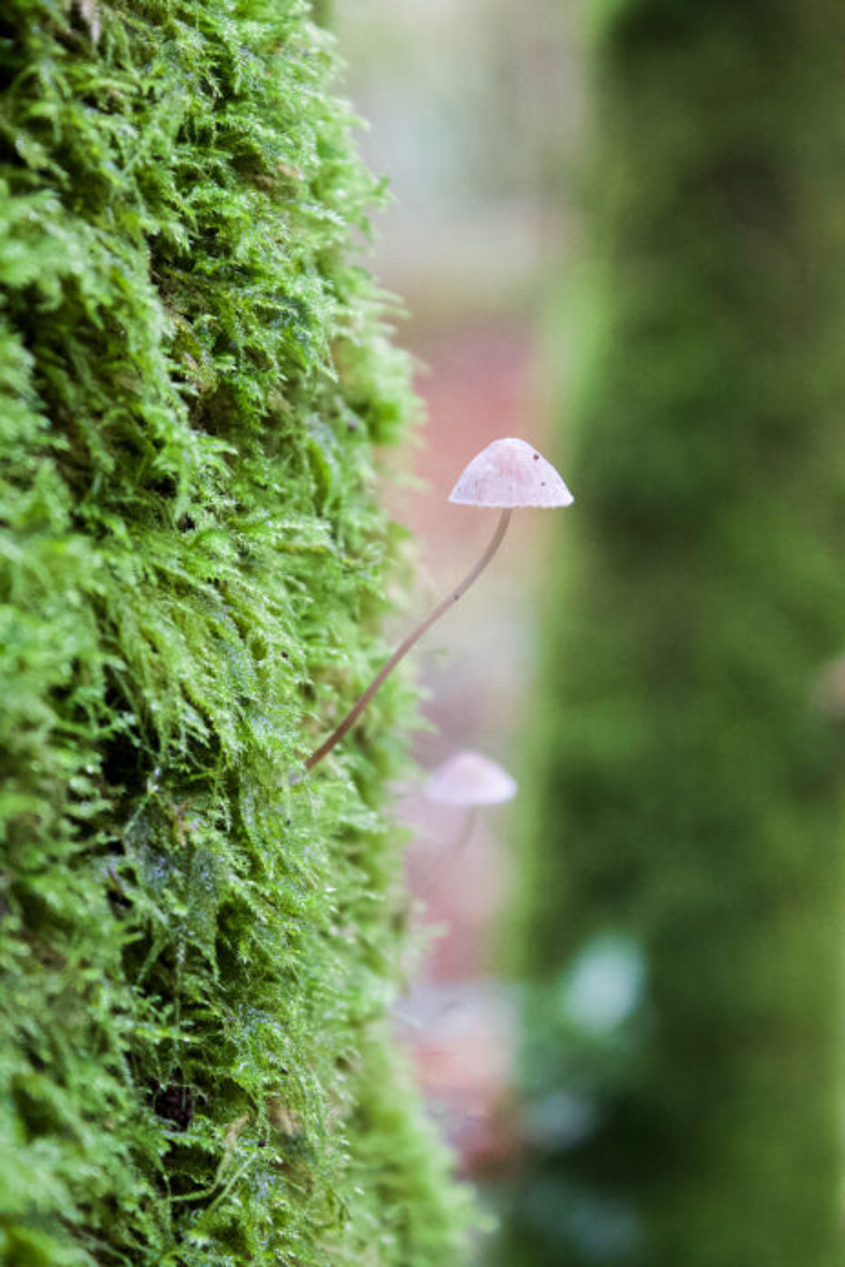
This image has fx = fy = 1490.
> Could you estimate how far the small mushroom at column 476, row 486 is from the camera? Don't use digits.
twelve centimetres
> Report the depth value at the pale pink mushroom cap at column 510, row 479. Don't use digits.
twelve centimetres
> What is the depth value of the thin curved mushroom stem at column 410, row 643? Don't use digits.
twelve centimetres
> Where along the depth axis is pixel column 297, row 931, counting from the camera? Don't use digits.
eleven centimetres
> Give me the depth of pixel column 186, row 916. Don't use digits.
ten centimetres
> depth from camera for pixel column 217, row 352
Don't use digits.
eleven centimetres
